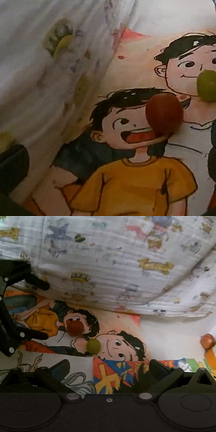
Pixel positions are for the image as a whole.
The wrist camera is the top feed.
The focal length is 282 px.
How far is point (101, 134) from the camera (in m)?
0.22
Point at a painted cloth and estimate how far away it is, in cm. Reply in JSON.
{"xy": [135, 181], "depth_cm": 17.5}
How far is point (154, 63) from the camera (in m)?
0.30
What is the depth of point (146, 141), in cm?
20.5
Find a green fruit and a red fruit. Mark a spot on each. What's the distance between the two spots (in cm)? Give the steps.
Green fruit: at (211, 85), depth ≈ 21.7 cm
Red fruit: at (165, 115), depth ≈ 20.1 cm
Difference in the image plane ≈ 4.6 cm
Depth difference = 21.7 − 20.1 = 1.6 cm
Total distance = √(difference in the image plane² + depth difference²) = √(4.6² + 1.6²) = 4.9 cm
